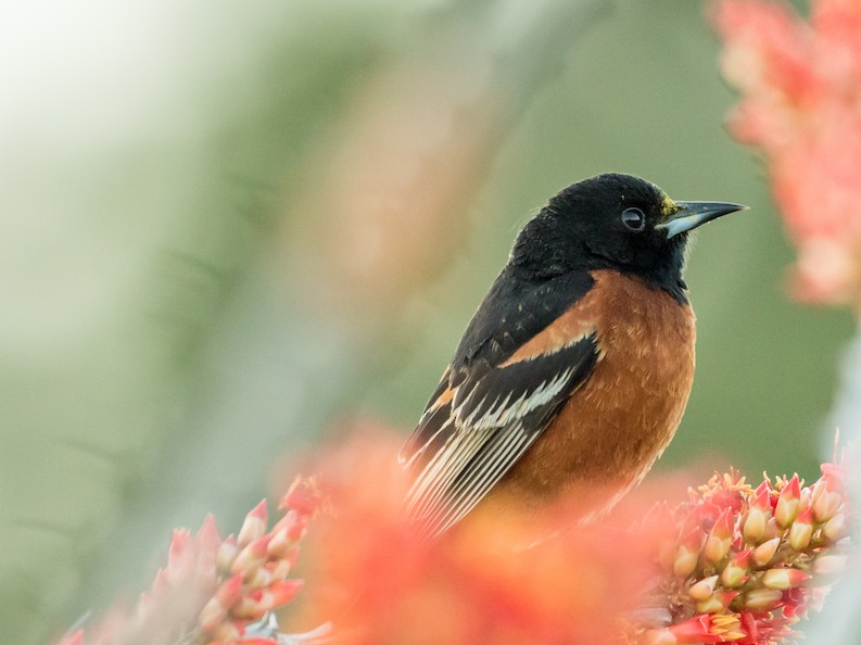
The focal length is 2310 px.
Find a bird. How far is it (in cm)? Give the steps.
Pixel: (567, 359)
Edge pixels: (442, 532), (669, 198)
Size in pixels = √((669 − 442)² + (532 − 198)²) = 404 px
Real size ≈ 7.1 cm
Distance = focal length × real size / size in pixels = 2310 × 7.1 / 404 = 40.6 cm
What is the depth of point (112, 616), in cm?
20.6
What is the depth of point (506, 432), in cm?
39.7
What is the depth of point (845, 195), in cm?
20.3
